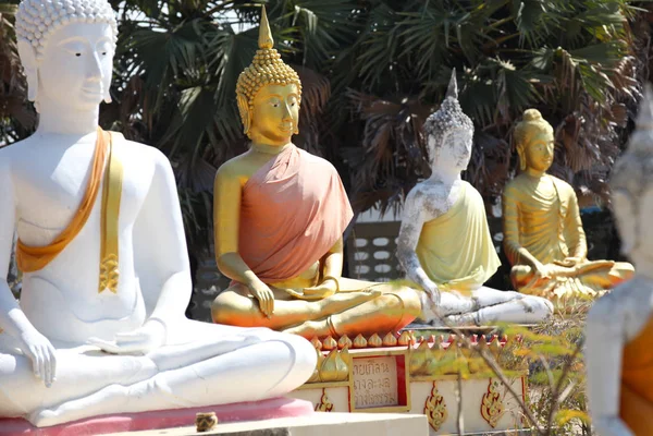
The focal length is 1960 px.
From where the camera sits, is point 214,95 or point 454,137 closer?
point 454,137

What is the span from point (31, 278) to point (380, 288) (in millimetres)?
3299

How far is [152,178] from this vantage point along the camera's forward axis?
8.68 m

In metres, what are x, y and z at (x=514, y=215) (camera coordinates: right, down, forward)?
(1.54, -0.02, 16.03)

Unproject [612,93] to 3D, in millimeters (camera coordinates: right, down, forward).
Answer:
(2891, -1261, 19795)

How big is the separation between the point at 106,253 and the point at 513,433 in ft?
10.2

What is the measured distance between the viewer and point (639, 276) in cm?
471

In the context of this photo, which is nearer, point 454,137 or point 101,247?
point 101,247

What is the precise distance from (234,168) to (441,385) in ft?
5.93

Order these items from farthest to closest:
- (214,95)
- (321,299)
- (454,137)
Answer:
1. (214,95)
2. (454,137)
3. (321,299)

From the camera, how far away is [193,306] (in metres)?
19.9

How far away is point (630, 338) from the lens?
4661 mm

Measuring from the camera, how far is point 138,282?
340 inches

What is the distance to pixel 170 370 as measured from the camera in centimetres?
812

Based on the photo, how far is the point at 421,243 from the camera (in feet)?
46.3

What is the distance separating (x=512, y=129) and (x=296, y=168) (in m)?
7.78

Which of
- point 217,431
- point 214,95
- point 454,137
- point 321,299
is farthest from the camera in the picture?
point 214,95

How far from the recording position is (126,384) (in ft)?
26.2

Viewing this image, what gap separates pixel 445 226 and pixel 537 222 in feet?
7.59

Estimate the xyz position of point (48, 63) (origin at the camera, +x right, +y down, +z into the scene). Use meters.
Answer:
(-1.20, -0.66, 8.41)

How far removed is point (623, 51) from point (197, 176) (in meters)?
4.23

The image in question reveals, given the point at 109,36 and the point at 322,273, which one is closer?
the point at 109,36

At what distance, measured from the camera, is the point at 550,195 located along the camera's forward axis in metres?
16.2
